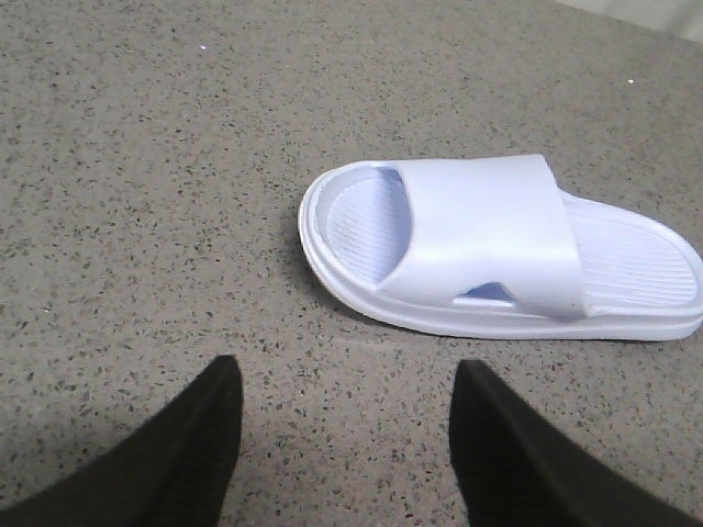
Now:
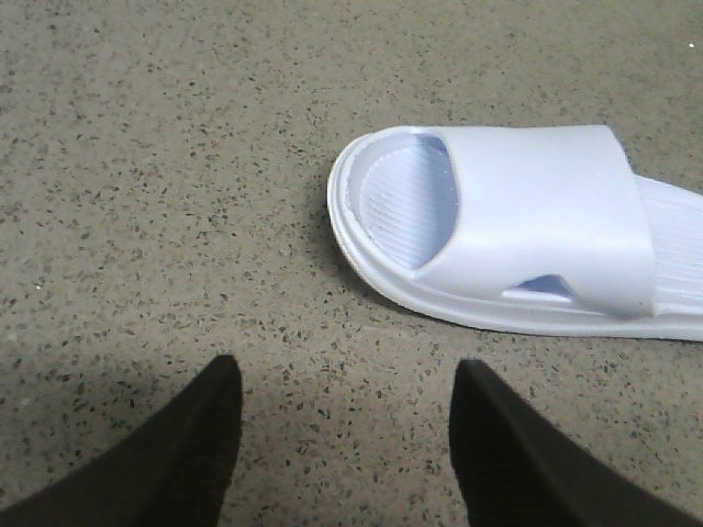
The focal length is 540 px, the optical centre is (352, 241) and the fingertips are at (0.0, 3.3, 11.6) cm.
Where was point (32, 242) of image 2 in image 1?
[40, 272]
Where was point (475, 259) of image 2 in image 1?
[427, 271]
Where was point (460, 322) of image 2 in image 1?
[420, 329]
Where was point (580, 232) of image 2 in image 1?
[516, 245]
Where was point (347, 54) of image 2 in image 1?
[317, 100]
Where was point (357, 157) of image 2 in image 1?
[323, 189]
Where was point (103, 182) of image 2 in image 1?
[101, 219]
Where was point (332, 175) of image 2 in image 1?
[302, 204]
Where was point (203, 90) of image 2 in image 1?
[189, 136]
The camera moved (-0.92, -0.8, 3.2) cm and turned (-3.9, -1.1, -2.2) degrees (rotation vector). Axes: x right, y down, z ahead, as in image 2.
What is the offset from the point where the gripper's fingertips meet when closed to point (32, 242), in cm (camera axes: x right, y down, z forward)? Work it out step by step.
Match in image 1: (40, 272)
Lens distortion: small
Corrected for the turn = (40, 272) rotated by (3.9, 1.1, 2.2) degrees = (54, 223)
Shift in x = 54 - 32 = 22 px
Pixels from centre = 54 - 352 = -298 px
Depth = (focal length * move right - pixels from centre * move ahead) / shift = (540 * (-0.92) - (-298) * 3.2) / 22 = (-496.8 - (-953.6)) / 22 = 456.8 / 22 = 20.8 cm
Right of the camera = (x - centre x) * depth / focal length = (32 - 352) * 20.8 / 540 = -12.3 cm
Down from the camera = (y - centre y) * depth / focal length = (242 - 241) * 20.8 / 540 = 0.0 cm
Offset = (right, down, depth) - fingertips = (-12.3, 0.0, 20.8) - (0.0, 3.3, 11.6) = (-12.3, -3.3, 9.2) cm
Is that point where the fingertips would close? no
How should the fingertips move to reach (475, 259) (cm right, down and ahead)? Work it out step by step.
Match in image 1: (427, 271)
Lens distortion: small
Corrected for the turn = (427, 271) rotated by (3.9, 1.1, 2.2) degrees = (437, 237)
Shift in x = 437 - 475 = -38 px
Pixels from centre = 437 - 352 = 85 px
Depth = (focal length * move right - pixels from centre * move ahead) / shift = (540 * (-0.92) - 85 * 3.2) / (-38) = (-496.8 - 272) / (-38) = -768.8 / (-38) = 20.2 cm
Right of the camera = (x - centre x) * depth / focal length = (475 - 352) * 20.2 / 540 = 4.6 cm
Down from the camera = (y - centre y) * depth / focal length = (259 - 241) * 20.2 / 540 = 0.7 cm
Offset = (right, down, depth) - fingertips = (4.6, 0.7, 20.2) - (0.0, 3.3, 11.6) = (4.6, -2.6, 8.6) cm
Is that point where the fingertips would close? no
